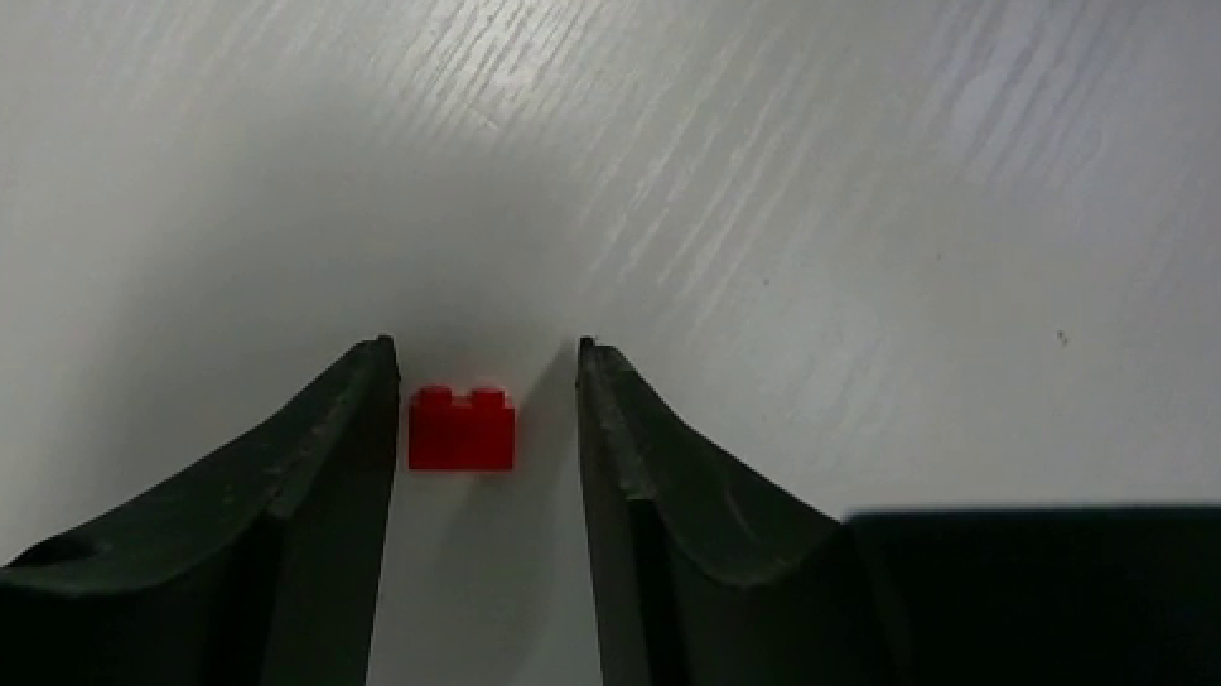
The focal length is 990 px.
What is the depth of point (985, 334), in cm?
15.6
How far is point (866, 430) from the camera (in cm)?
15.5
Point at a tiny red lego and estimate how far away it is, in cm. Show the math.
Position in the image: (460, 430)
Edges: (409, 428), (515, 428)
Span in the image = 515 - 409 = 106 px
True span ~ 1.5 cm
Distance from the camera = focal length * true span / span in the image = 990 * 1.5 / 106 = 14.0 cm
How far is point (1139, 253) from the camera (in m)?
0.158
